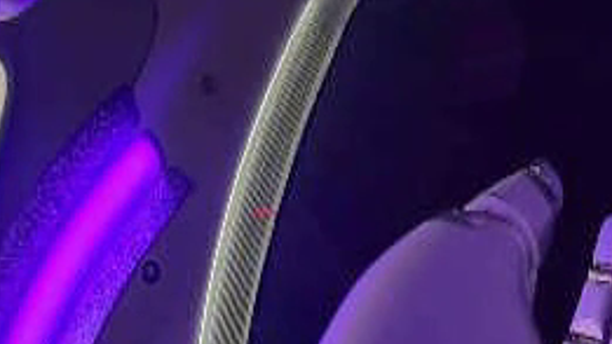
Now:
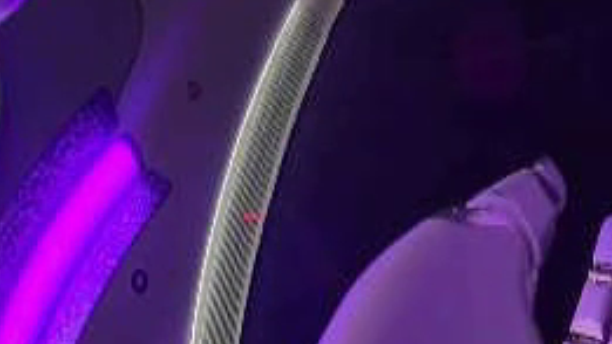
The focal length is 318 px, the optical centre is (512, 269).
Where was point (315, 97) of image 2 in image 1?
[328, 94]
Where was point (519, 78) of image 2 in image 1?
[535, 83]
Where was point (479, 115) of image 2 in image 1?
[494, 119]
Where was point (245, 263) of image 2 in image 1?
[256, 257]
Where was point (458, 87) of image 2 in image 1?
[473, 90]
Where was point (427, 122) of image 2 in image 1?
[442, 124]
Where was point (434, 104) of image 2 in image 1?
[449, 105]
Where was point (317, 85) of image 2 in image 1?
[330, 83]
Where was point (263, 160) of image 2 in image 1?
[275, 156]
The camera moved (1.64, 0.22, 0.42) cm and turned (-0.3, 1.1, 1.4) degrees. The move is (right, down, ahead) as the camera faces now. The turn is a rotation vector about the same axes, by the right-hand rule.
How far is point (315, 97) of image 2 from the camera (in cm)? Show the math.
Same point in image 1: (328, 94)
Lens distortion: too large to triangulate
Estimated depth ~ 112.7 cm
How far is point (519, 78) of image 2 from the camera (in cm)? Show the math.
Same point in image 1: (535, 83)
Lens distortion: too large to triangulate
Estimated depth ~ 76.1 cm
